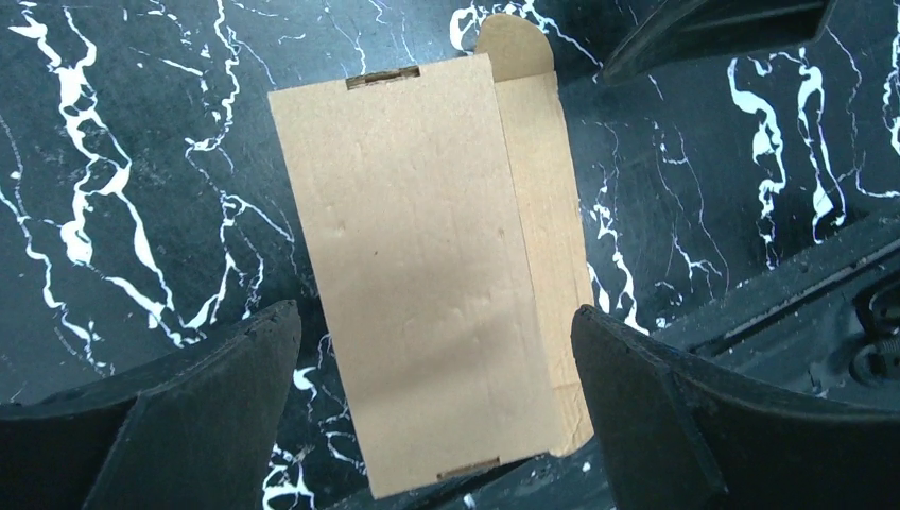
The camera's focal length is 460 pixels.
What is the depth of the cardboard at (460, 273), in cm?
20.2
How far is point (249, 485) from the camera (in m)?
0.112
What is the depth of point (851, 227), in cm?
30.3
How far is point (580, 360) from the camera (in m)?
0.144
